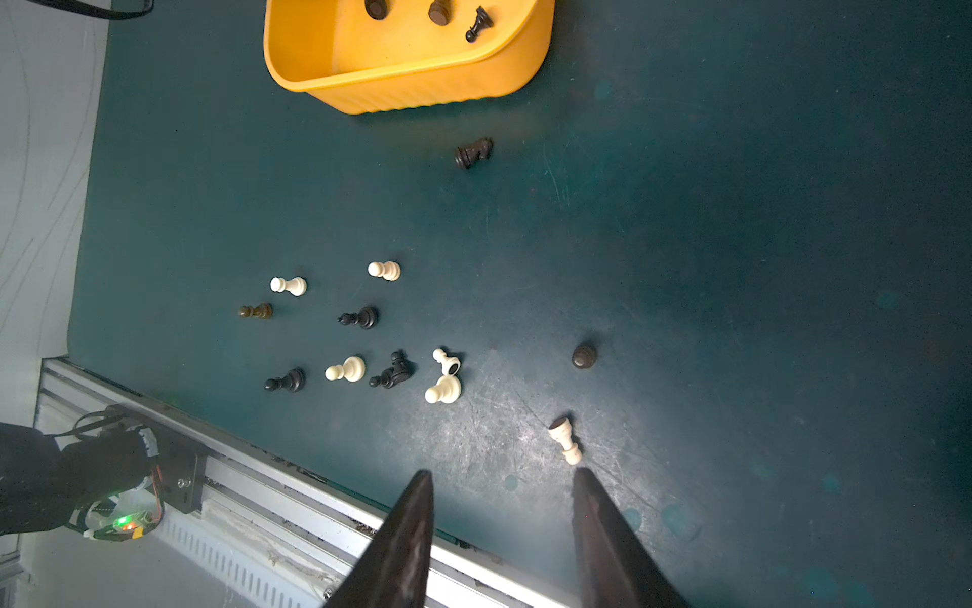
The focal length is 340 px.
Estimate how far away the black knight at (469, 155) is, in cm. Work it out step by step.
Actual size ≈ 3.2 cm
Edges: (456, 161), (492, 147)
Size in the image = √((492 - 456)² + (161 - 147)²) = 39 px
Depth = focal length × actual size / size in the image = 340 × 3.2 / 39 = 27.9 cm
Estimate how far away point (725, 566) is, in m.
0.214
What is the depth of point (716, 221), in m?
0.226
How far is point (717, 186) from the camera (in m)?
0.227
